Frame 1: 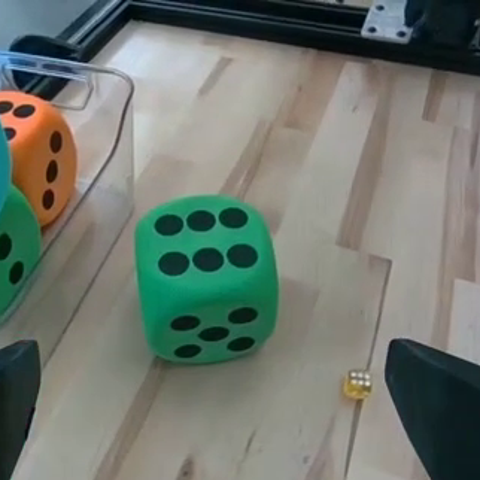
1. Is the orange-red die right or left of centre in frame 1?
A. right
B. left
B.
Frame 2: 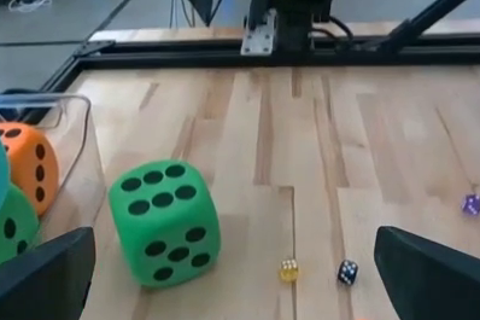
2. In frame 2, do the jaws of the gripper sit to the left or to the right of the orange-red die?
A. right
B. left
A.
